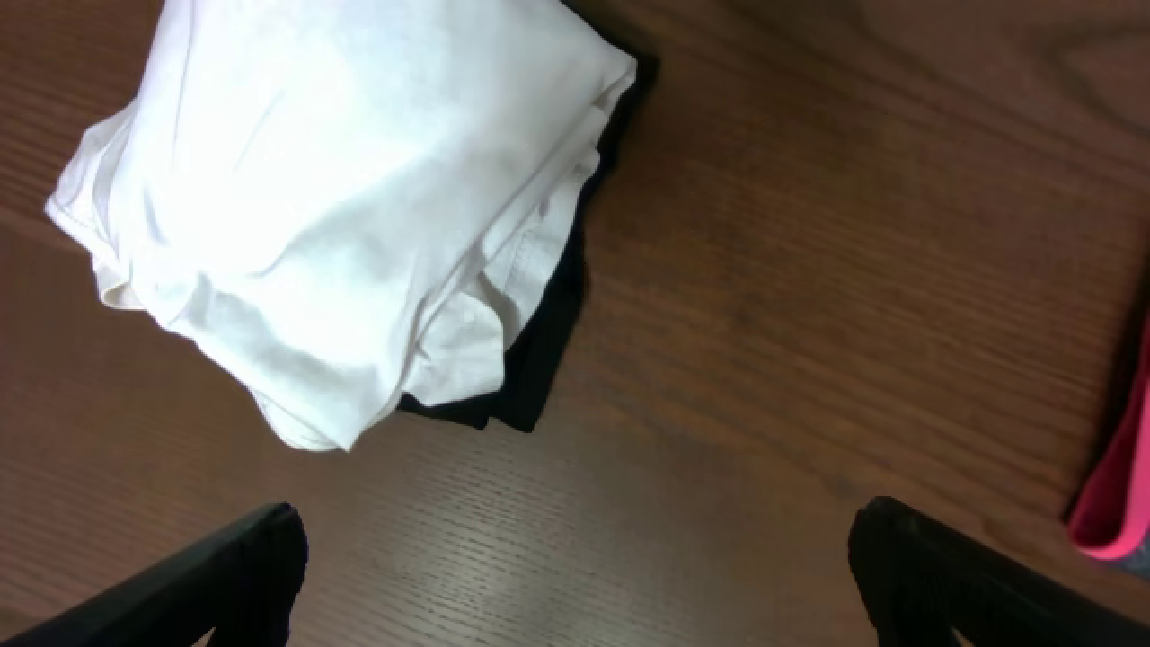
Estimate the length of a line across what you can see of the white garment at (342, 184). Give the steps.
True size ~ 17.7 cm
Opposite edges: (140, 90), (545, 279)
Size in the image = sqrt((545 - 140)**2 + (279 - 90)**2) = 447 px
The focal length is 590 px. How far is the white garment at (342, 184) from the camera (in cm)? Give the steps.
Depth = focal length * true size / size in the image = 590 * 17.7 / 447 = 23.4 cm
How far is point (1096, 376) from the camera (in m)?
0.29
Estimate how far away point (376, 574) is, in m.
0.30
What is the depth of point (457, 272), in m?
0.23
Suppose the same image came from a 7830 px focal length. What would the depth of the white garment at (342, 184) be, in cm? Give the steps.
Depth = focal length * true size / size in the image = 7830 * 17.7 / 447 = 310.0 cm
